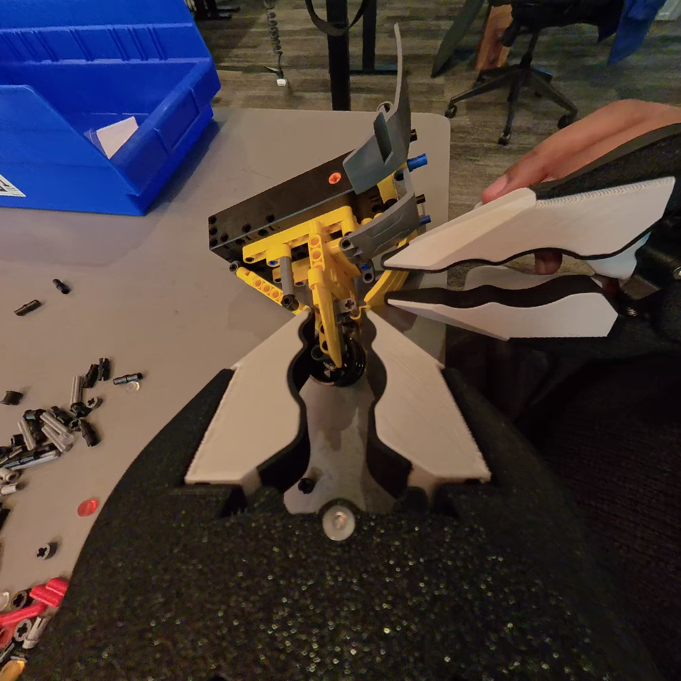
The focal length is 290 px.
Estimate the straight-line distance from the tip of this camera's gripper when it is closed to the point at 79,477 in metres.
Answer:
0.176

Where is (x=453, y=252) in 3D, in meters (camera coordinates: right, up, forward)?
(0.049, 0.038, 0.123)

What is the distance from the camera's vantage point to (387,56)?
2.132 m

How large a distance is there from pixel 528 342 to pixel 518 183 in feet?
0.254

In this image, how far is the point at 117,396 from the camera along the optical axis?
0.186 meters

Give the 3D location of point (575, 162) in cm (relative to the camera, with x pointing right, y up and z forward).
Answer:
(10.3, 7.8, 12.6)

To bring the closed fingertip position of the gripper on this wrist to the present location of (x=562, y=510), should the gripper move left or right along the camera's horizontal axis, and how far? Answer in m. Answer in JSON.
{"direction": "right", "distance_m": 0.045}

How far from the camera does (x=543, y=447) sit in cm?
20.1

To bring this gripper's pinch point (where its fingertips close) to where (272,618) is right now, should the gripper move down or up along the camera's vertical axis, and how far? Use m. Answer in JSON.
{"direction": "down", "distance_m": 0.054}

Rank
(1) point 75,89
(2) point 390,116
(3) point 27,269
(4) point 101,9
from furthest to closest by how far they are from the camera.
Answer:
(1) point 75,89 → (4) point 101,9 → (3) point 27,269 → (2) point 390,116

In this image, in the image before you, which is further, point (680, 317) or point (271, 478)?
point (680, 317)

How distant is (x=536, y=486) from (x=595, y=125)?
0.156 metres

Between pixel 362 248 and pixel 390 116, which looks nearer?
pixel 390 116

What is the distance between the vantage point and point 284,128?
0.336 metres

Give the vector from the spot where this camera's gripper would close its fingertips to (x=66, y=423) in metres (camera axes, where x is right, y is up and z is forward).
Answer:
(-0.169, -0.066, 0.024)

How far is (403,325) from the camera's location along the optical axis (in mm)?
200

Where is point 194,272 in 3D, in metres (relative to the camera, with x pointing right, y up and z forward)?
(-0.120, 0.056, 0.235)

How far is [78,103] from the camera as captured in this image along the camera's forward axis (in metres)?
0.366

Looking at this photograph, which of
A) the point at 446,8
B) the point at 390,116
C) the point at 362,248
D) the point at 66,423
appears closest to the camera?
the point at 390,116

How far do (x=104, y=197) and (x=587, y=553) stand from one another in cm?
36.6

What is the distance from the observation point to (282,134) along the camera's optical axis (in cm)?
33.0

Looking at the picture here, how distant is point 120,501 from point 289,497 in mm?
109

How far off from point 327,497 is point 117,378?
0.507ft

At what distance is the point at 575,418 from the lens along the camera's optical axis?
20.1 centimetres

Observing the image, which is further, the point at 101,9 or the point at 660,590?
the point at 101,9

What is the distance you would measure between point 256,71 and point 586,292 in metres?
2.945

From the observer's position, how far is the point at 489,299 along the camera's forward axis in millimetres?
136
